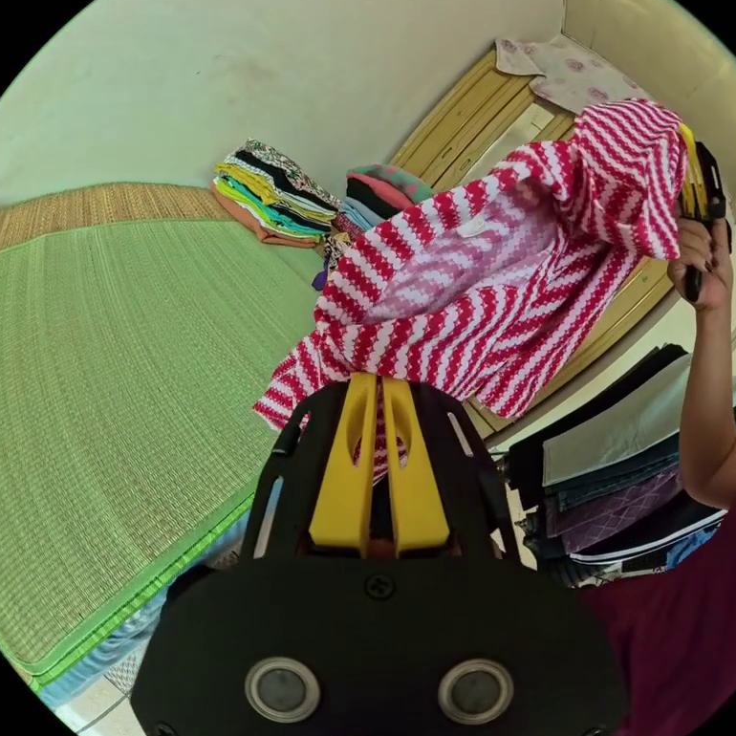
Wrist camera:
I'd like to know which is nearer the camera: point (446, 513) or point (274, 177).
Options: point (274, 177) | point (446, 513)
point (446, 513)
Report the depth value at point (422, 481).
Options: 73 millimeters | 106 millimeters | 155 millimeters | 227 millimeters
73 millimeters
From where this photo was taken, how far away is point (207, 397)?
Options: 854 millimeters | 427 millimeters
427 millimeters
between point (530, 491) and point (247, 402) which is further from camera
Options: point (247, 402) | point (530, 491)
point (530, 491)
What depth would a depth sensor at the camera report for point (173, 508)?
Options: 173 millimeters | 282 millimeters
282 millimeters
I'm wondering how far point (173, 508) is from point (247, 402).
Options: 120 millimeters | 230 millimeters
230 millimeters
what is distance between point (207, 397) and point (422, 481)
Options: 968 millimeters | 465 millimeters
465 millimeters
